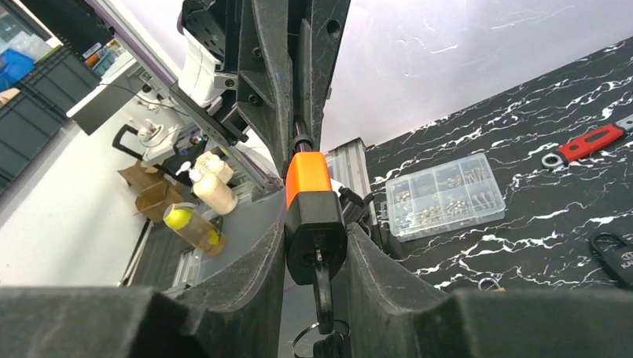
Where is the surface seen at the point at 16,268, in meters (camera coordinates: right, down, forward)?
(-1.590, 0.473, 1.798)

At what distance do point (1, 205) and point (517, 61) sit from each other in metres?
2.45

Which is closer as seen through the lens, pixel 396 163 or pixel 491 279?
pixel 491 279

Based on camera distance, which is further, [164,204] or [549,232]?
[164,204]

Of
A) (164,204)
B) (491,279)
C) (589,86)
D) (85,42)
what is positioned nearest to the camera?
(491,279)

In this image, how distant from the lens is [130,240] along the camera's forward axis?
250.9cm

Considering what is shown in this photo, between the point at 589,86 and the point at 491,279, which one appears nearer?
the point at 491,279

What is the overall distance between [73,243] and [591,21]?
262.6cm

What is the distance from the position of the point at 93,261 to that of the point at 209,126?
2.17 meters

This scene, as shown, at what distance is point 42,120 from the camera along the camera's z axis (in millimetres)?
2201

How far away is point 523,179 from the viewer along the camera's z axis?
61.8 centimetres

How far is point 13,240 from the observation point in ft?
6.02

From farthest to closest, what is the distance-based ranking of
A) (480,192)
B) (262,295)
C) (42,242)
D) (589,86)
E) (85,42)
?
(42,242), (85,42), (589,86), (480,192), (262,295)

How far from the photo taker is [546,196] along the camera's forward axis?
1.890 ft

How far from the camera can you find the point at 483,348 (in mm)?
30

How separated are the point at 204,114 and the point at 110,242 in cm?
228.3

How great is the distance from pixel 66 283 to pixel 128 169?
0.92 metres

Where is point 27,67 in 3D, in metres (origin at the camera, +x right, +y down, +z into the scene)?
(-1.954, -0.753, 2.319)

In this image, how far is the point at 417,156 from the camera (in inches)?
30.92

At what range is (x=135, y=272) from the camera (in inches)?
93.27

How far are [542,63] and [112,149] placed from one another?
2.82m

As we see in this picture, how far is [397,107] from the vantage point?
859 mm

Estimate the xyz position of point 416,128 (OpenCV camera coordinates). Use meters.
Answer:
(0.250, -0.127, 0.852)
